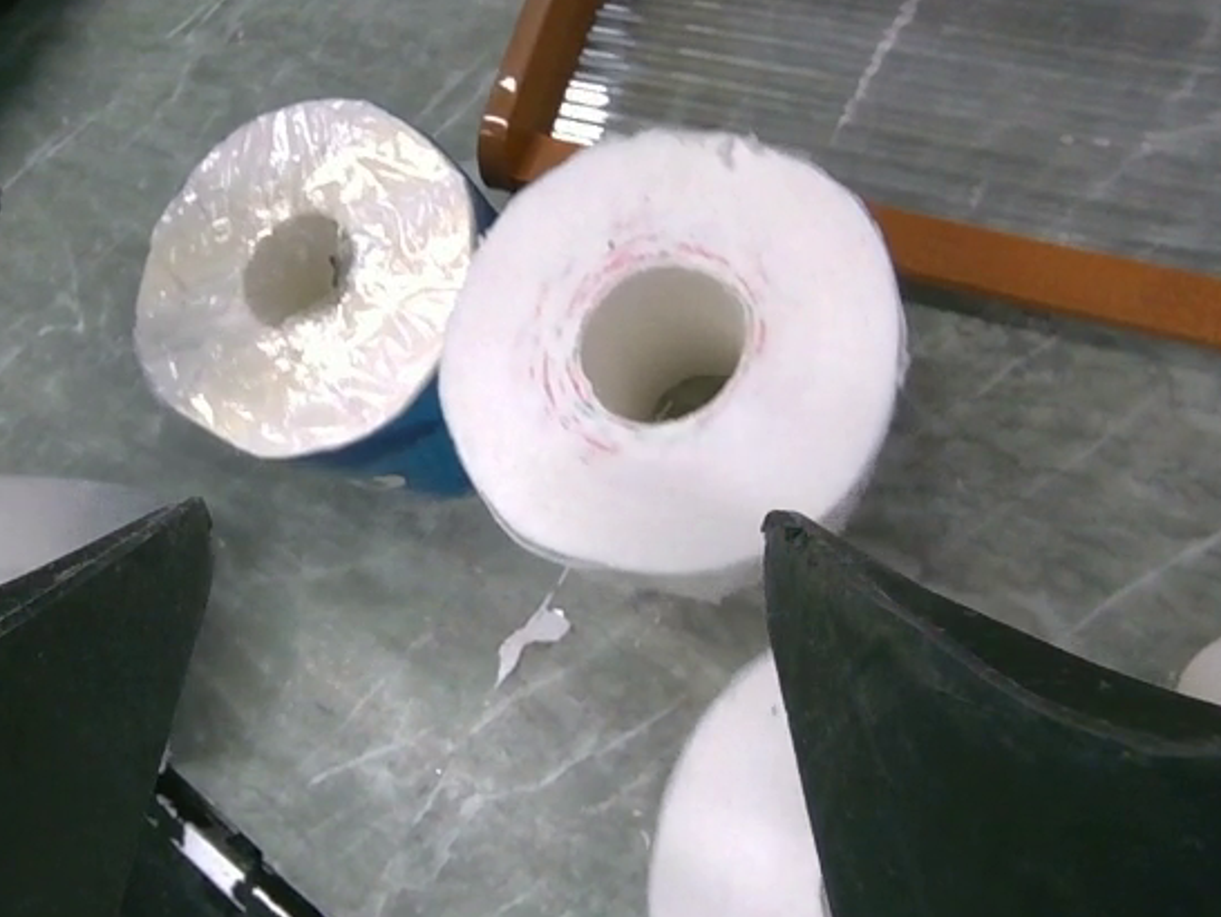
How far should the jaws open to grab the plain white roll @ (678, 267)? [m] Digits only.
0.107
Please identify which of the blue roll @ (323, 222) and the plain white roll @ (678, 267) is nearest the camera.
plain white roll
